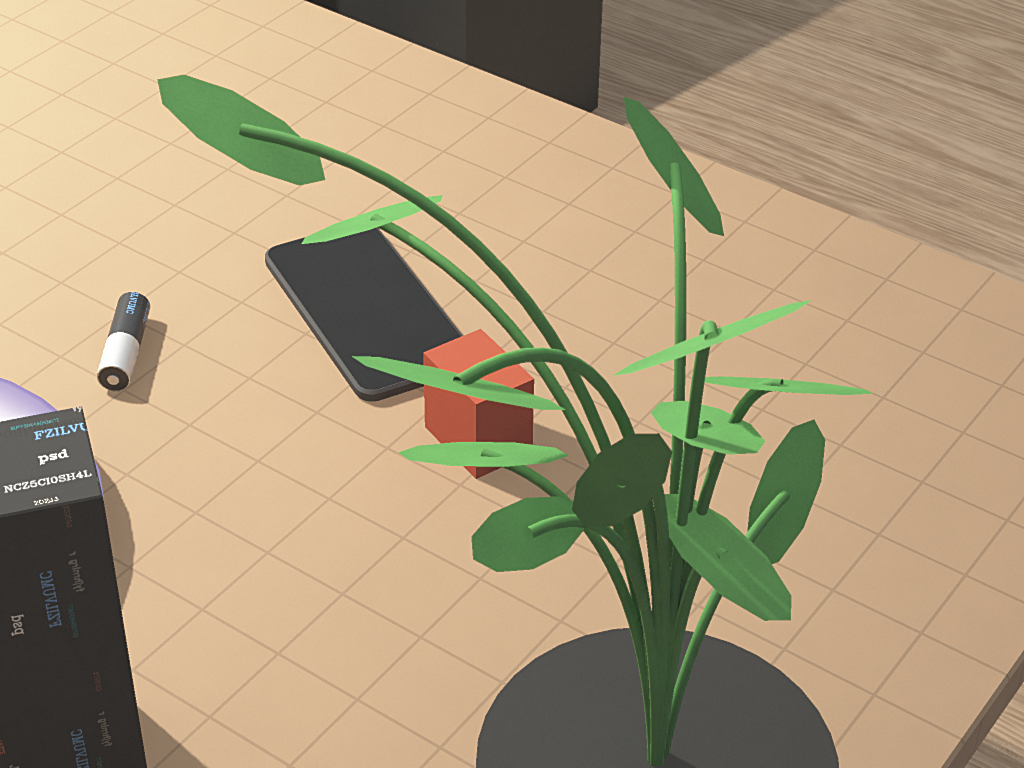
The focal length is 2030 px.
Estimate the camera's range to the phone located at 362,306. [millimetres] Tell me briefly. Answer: 1143 mm or so.
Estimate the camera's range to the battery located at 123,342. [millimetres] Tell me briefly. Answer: 1101 mm or so.
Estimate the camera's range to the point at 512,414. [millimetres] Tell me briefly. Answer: 1036 mm or so.
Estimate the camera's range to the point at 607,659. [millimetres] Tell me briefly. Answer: 793 mm or so.
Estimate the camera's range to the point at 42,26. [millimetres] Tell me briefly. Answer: 1387 mm or so.
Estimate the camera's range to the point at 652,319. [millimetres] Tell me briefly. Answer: 1151 mm or so.
